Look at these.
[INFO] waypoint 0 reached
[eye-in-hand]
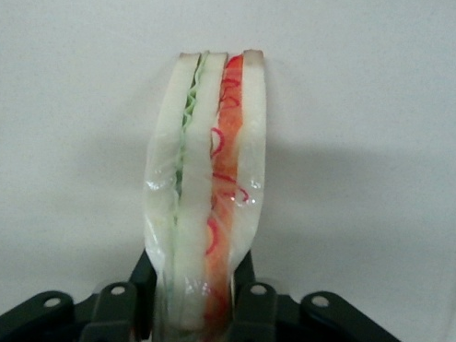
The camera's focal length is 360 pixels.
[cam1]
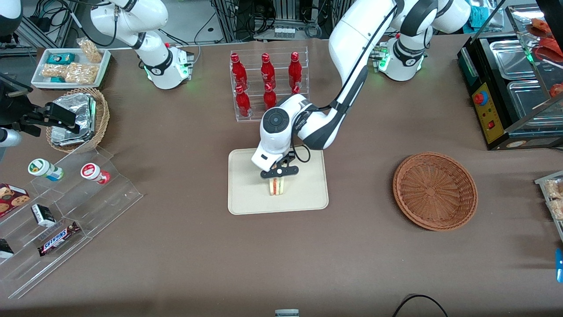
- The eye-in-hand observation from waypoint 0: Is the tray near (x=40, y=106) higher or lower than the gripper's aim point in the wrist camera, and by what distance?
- 6.8 cm up
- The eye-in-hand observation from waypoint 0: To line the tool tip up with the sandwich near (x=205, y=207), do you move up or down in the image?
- up
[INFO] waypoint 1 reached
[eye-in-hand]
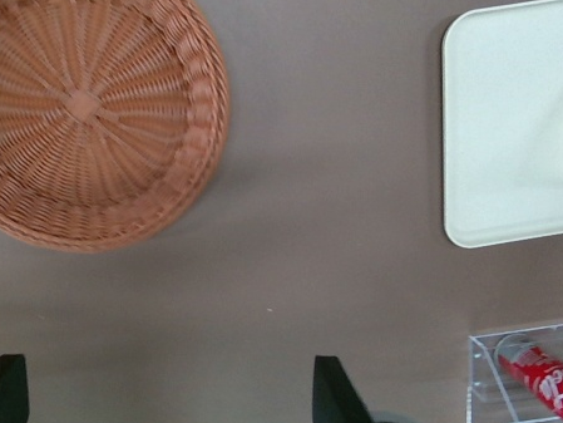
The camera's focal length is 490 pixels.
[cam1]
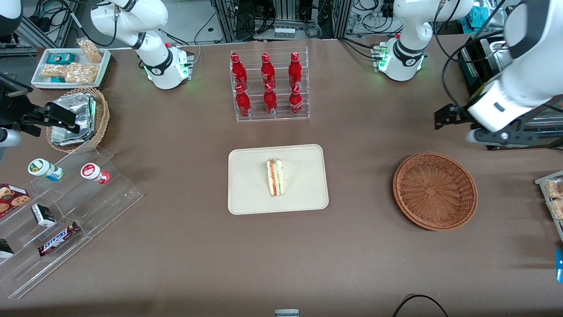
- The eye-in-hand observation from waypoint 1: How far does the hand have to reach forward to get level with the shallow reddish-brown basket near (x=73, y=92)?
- 35.9 cm
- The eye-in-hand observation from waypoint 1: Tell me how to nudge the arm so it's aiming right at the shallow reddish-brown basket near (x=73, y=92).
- 12.6 cm left; 11.3 cm up
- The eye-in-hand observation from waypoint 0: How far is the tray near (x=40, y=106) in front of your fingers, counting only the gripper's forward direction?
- 4.8 cm
